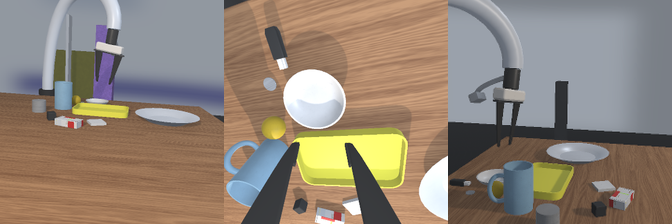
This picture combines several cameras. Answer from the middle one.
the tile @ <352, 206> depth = 0.347 metres.
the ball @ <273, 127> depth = 0.222 metres.
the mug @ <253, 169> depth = 0.209 metres.
